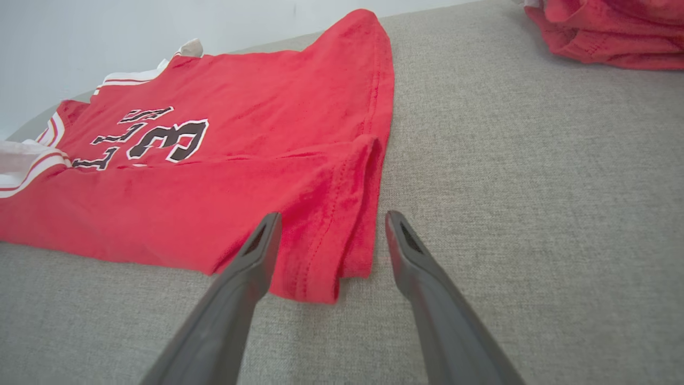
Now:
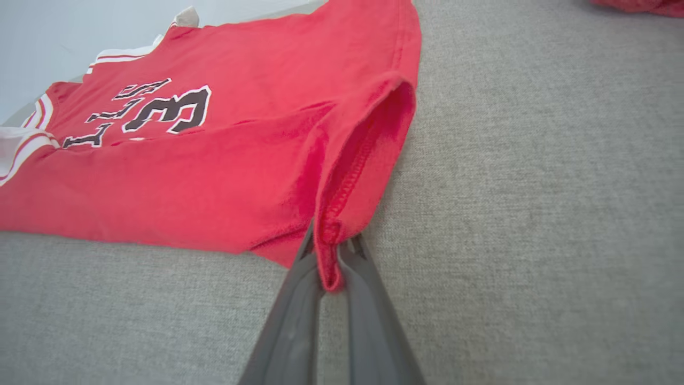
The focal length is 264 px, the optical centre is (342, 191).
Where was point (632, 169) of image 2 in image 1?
[569, 215]
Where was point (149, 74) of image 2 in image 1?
[153, 101]
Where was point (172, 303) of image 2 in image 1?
[163, 324]
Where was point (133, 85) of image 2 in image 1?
[137, 110]
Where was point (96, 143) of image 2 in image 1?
[102, 167]
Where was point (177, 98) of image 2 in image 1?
[177, 127]
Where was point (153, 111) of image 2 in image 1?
[154, 138]
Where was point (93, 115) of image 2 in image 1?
[99, 138]
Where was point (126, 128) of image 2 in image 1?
[130, 155]
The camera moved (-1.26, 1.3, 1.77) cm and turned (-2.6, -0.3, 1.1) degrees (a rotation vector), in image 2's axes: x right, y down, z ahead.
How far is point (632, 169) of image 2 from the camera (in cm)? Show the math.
Match in image 1: (569, 215)
Lens distortion: too large to triangulate
Depth ≈ 10.4 cm
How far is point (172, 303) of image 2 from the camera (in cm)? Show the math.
Match in image 1: (163, 324)
Lens distortion: small
Corrected for the turn = (163, 324) rotated by (2.6, 0.3, -1.1) degrees = (171, 312)
Disparity in y = 312 - 303 = 9 px, too small to triangulate
Depth ≈ 12.3 cm
